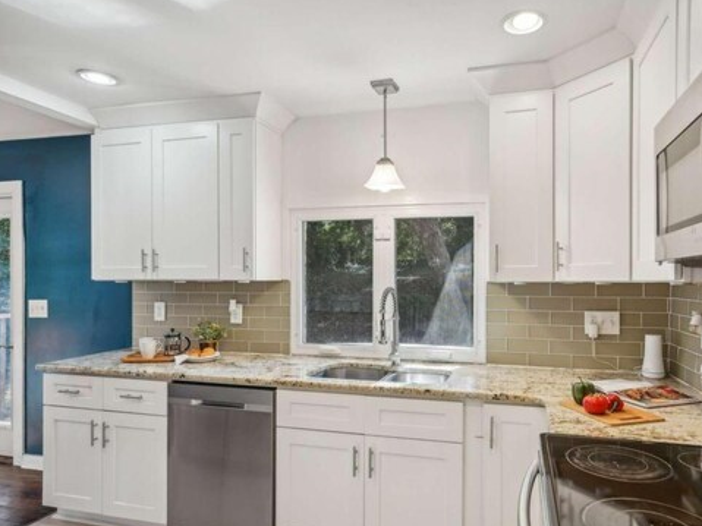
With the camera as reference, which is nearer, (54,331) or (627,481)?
(627,481)

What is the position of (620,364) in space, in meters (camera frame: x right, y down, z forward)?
(1.40, 0.52, 2.26)

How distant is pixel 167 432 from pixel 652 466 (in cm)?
219

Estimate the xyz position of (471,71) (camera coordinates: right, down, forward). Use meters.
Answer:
(0.59, -0.93, 2.23)

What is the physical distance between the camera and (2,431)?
3.69m

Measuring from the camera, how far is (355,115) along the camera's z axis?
2.89 metres

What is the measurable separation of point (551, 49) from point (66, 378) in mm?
2957

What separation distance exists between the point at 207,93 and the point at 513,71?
164 centimetres

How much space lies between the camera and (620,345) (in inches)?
89.2

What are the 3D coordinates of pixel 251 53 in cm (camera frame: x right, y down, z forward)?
(-44, -95, 220)

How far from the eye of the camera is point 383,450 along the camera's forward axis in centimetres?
207

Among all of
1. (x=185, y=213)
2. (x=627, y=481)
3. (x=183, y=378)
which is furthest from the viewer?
(x=185, y=213)

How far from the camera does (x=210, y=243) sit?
281 cm

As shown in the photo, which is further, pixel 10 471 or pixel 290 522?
pixel 10 471

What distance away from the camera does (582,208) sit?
198cm

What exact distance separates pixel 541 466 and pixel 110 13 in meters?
2.20

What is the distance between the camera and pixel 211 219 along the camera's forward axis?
2809mm

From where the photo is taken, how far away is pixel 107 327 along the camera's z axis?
334 cm

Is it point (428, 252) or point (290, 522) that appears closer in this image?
point (290, 522)

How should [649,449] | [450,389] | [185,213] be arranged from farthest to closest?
1. [185,213]
2. [450,389]
3. [649,449]

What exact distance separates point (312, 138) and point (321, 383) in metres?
1.57

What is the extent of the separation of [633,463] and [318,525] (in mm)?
1551

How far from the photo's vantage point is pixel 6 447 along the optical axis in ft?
12.0
